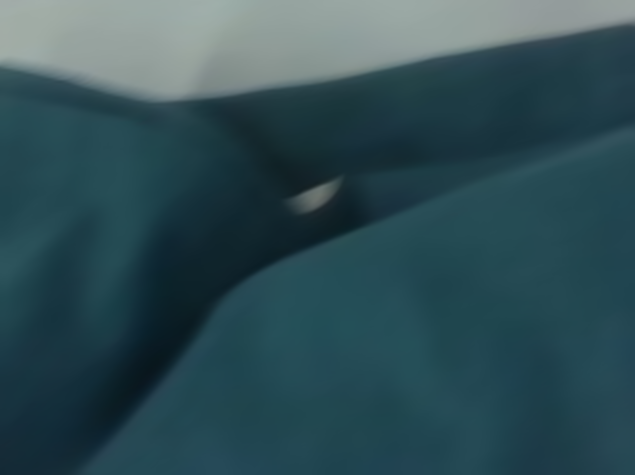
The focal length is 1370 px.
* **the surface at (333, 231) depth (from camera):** 29.9 cm
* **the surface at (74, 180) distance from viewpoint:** 29.5 cm
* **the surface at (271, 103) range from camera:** 33.1 cm
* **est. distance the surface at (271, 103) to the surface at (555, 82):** 7.4 cm
